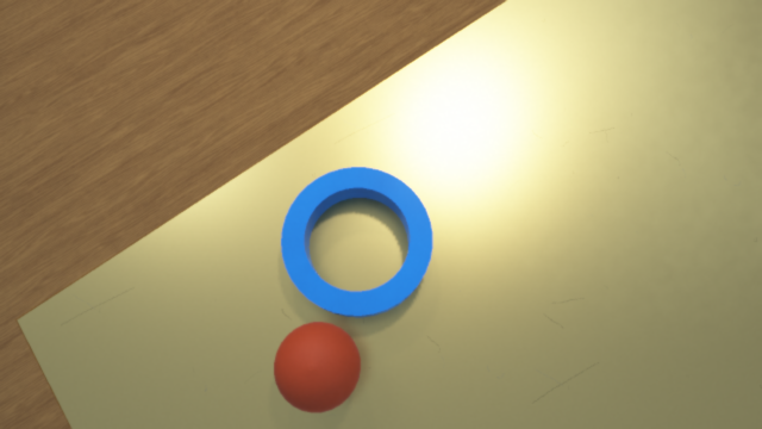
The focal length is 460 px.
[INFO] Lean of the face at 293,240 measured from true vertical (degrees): 90 deg
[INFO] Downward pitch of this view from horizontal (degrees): 75 deg
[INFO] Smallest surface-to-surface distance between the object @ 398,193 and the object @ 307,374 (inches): 0.3 in
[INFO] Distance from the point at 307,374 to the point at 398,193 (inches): 5.5 in
